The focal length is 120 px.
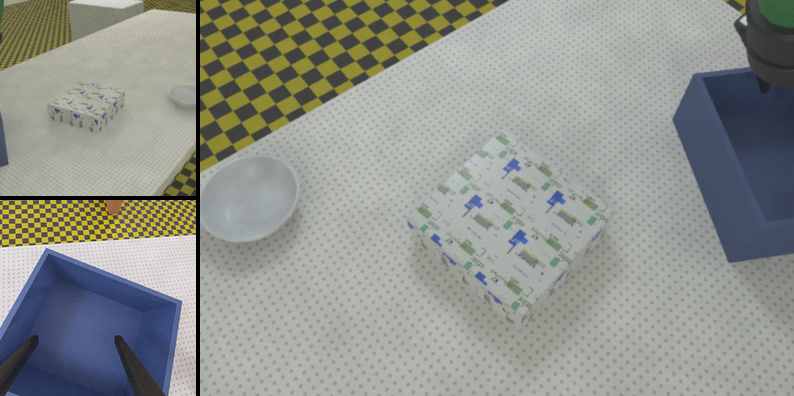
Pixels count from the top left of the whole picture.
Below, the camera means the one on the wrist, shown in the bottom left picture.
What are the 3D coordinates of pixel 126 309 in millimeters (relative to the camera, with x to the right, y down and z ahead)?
(52, 22, 229)

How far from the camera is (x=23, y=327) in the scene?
0.501 feet

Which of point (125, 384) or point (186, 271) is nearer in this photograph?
point (125, 384)

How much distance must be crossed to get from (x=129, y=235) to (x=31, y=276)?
113.3 centimetres

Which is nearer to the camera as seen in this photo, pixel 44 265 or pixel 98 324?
pixel 44 265

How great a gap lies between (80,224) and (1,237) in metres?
0.64

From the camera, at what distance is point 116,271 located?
249 mm

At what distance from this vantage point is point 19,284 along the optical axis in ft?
0.67

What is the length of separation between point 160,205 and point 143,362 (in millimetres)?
1556

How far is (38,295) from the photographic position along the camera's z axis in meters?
0.16

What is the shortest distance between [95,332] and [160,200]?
160.0 centimetres

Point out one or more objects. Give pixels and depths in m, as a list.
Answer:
- bin (83,331): 0.203 m

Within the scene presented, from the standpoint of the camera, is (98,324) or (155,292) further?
(98,324)

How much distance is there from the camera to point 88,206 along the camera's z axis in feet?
3.52

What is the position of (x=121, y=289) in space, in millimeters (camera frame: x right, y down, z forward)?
(33, -12, 174)

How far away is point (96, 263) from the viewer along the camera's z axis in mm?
246

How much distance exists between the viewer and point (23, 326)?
15.4 cm

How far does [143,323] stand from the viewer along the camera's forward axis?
21.7 centimetres
